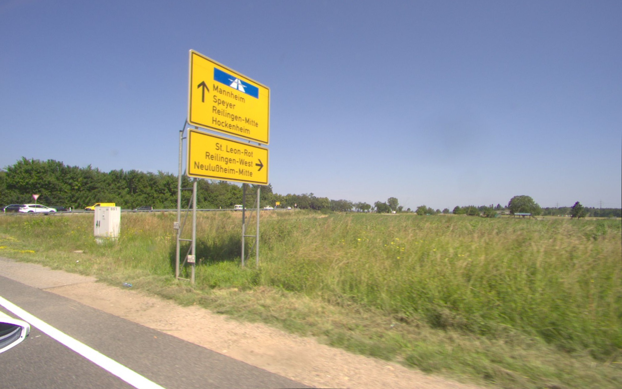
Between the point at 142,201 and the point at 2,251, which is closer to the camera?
the point at 2,251

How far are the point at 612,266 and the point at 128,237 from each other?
43.4ft

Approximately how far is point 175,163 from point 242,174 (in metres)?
1.54

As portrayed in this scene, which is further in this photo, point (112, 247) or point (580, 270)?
point (112, 247)

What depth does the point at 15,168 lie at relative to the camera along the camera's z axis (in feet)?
200

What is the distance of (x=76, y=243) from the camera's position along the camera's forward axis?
11.6 metres

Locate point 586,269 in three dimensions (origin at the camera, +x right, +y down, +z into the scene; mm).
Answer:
(4287, 1030, 4951)

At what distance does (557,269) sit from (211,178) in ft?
21.1

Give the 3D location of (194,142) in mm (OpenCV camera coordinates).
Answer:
(-2258, -1087, 6171)

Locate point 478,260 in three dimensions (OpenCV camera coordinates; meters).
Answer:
(3.04, 1.04, 5.80)

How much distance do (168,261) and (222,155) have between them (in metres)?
2.85

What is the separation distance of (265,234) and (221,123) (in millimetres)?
3969

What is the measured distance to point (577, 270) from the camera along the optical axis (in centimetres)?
519

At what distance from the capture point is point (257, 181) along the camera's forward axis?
7.61m

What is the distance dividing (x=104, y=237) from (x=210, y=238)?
4.86 meters

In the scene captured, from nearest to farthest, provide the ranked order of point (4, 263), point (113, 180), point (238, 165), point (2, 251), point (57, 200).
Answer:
point (238, 165)
point (4, 263)
point (2, 251)
point (57, 200)
point (113, 180)

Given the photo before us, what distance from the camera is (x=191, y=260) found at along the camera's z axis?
794cm

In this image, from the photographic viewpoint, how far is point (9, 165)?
2379 inches

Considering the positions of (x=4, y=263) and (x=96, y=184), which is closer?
(x=4, y=263)

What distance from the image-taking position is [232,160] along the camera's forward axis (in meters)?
6.97

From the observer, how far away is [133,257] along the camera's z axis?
8.58 m

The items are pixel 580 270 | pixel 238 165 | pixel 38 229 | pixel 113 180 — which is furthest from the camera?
pixel 113 180

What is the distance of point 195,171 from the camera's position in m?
6.16
